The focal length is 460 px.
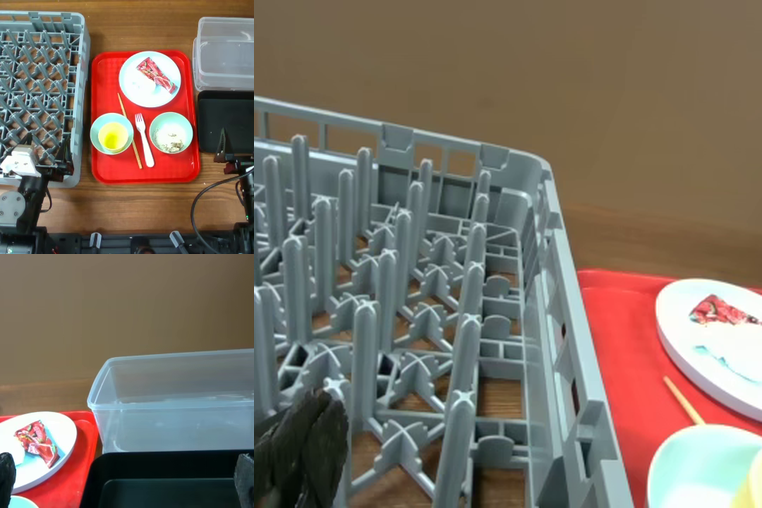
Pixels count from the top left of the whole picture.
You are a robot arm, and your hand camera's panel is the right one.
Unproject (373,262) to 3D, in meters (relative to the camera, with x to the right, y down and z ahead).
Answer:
(-0.102, 0.007, 0.369)

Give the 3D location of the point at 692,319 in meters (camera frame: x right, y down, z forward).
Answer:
(0.178, 0.064, 0.425)

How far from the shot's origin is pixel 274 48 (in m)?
0.534

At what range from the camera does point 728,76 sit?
0.556 m

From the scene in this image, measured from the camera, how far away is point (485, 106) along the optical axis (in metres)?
0.570

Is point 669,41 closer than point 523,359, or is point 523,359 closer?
point 523,359

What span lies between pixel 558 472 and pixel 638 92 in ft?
1.585

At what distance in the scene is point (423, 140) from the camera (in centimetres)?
45.7

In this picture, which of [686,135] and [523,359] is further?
[686,135]

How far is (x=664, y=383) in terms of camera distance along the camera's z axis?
1.159 feet

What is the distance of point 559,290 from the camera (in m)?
0.279

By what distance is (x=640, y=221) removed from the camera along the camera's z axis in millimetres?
633

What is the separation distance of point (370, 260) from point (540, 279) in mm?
135

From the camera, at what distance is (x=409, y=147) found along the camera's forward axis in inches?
18.07

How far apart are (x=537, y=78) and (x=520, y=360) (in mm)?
368

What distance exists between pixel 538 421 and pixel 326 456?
188 mm

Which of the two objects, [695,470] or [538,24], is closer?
[695,470]

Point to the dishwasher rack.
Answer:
(468, 241)
